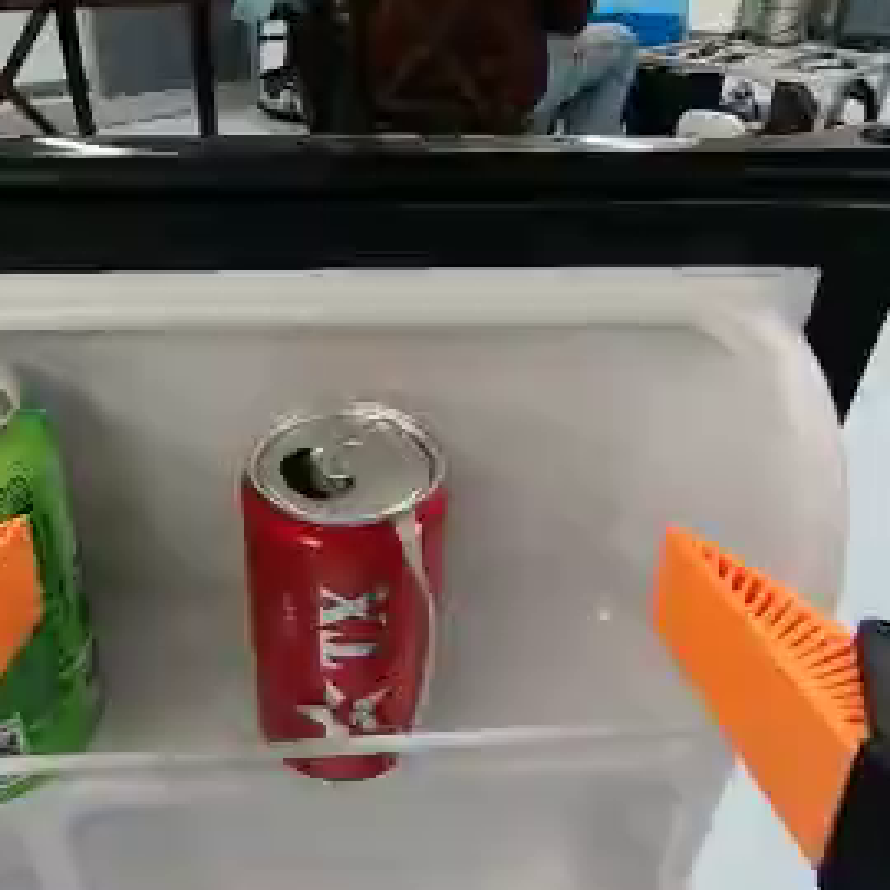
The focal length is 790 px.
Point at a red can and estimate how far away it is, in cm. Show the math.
Location: (341, 486)
Endpoints: (337, 412), (362, 734)
Apparent span = √((362 − 337)² + (734 − 412)²) = 323 px
Real span ≈ 8.9 cm
Depth = focal length × real span / apparent span = 790 × 8.9 / 323 = 21.8 cm
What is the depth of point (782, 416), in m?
0.20
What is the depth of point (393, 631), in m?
0.20
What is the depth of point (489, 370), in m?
0.23
